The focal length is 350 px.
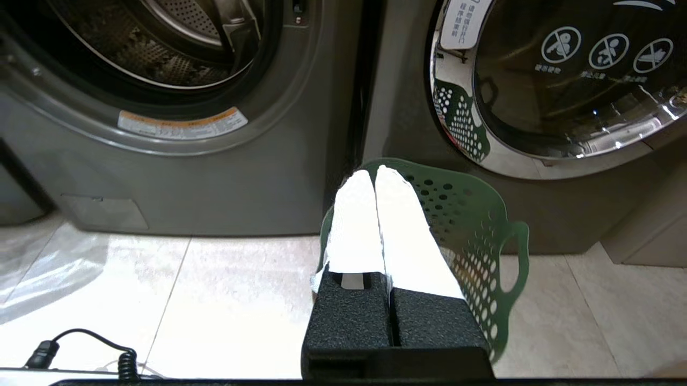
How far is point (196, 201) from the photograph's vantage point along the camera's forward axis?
0.784 m

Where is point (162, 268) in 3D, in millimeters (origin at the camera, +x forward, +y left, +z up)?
(822, 429, -179)

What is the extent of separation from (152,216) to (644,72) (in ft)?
3.275

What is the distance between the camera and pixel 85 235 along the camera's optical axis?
2.831 feet

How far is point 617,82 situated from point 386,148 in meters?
0.399

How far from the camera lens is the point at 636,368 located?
0.784 metres

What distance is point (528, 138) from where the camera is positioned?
671 millimetres

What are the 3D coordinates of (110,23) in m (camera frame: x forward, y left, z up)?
(0.810, 0.544, 0.395)

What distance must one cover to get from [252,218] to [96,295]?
37.3cm

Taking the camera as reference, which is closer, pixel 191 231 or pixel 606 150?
pixel 606 150

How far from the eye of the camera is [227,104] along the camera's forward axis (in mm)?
653

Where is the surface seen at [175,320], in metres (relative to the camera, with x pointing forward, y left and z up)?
(0.745, 0.363, -0.272)

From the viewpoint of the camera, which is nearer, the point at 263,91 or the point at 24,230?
the point at 263,91

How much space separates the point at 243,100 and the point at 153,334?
51.5 cm

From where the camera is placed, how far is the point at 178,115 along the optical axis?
663 millimetres

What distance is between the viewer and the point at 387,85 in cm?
59.8

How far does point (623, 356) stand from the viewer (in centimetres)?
79.8

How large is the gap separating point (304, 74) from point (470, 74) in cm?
27.2

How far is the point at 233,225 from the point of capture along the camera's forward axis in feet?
2.808

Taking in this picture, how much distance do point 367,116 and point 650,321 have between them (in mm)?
871
